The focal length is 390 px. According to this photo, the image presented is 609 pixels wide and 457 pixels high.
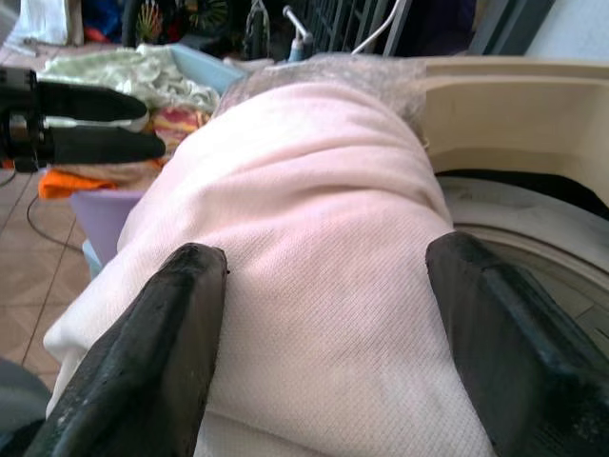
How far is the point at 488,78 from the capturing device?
0.312m

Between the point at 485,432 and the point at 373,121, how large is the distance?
5.42 inches

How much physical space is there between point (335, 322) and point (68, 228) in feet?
3.807

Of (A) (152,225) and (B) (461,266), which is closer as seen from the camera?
(B) (461,266)

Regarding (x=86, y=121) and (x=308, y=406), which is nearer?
(x=308, y=406)

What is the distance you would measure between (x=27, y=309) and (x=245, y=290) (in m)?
1.069

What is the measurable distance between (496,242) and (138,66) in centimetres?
65.8

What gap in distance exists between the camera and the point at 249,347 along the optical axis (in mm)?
90

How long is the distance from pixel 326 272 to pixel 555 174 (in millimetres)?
372

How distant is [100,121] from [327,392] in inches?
11.81

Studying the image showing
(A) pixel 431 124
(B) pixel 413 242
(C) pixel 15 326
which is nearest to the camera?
(B) pixel 413 242

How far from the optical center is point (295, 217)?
0.113 m

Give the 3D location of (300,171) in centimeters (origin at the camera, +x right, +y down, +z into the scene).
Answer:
(-0.2, -1.7, 12.9)

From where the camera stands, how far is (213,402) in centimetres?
8.6

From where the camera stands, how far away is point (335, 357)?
0.085 metres

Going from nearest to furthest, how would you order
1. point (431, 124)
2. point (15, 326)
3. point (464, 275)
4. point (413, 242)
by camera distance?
1. point (464, 275)
2. point (413, 242)
3. point (431, 124)
4. point (15, 326)

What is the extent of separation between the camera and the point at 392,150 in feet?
0.524

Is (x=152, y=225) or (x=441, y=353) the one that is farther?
(x=152, y=225)

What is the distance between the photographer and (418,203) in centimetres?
14.1

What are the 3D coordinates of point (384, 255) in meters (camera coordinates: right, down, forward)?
(0.022, 0.009, 0.105)

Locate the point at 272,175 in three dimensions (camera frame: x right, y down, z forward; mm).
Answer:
(-11, -16, 127)

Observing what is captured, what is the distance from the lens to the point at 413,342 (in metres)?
0.087

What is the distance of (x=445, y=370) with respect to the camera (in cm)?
8.3
